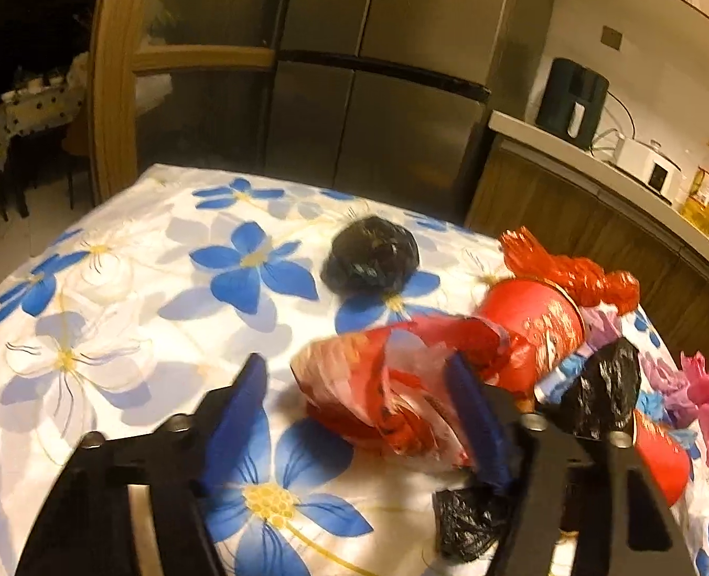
Operator: The point at (321,109) or the floral cloth at (147,303): which one is nearer the camera?
Robot: The floral cloth at (147,303)
Operator: What's the distance from my viewpoint to the point at (435,245)?
Robot: 0.326 m
Operator: Am I right that the point at (157,192) is closer to the camera than the point at (450,214), or not?
Robot: Yes
Operator: Give me the direct distance from the floral cloth at (147,303) to the point at (157,192).
Robot: 0.207 m
Operator: How far does the point at (142,202) lie from the point of view of this shot?
Robot: 0.291 m
Operator: Measure the point at (270,63) to the point at (142,202), straight line.
Robot: 0.942 m
